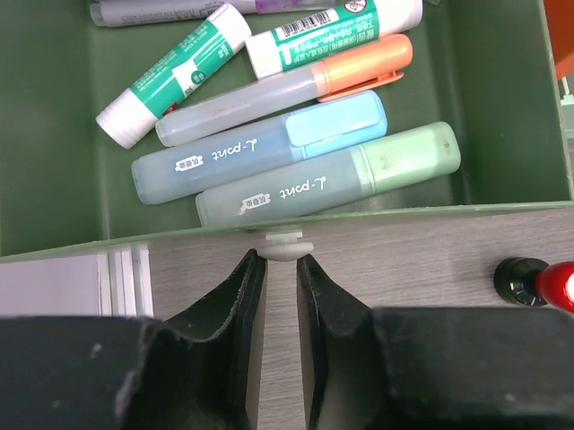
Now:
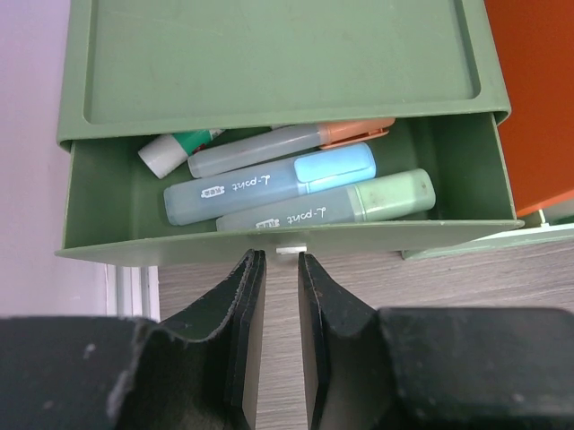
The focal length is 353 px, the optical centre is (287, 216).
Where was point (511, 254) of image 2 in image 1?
hidden
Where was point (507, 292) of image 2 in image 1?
hidden
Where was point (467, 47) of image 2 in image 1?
out of view
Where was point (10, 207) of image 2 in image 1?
out of view
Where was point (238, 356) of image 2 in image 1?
on the gripper
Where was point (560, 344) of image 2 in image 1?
on the gripper
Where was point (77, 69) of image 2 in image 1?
out of view
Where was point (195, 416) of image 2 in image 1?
on the gripper
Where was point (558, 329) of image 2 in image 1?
on the gripper
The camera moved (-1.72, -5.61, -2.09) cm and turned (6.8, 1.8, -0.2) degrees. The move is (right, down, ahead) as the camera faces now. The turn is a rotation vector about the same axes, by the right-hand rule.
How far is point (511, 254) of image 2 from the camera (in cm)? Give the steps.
Match in image 1: hidden, so can't triangulate
Depth ≈ 34.5 cm
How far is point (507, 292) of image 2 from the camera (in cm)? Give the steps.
Match in image 1: hidden, so can't triangulate
Depth ≈ 33.7 cm
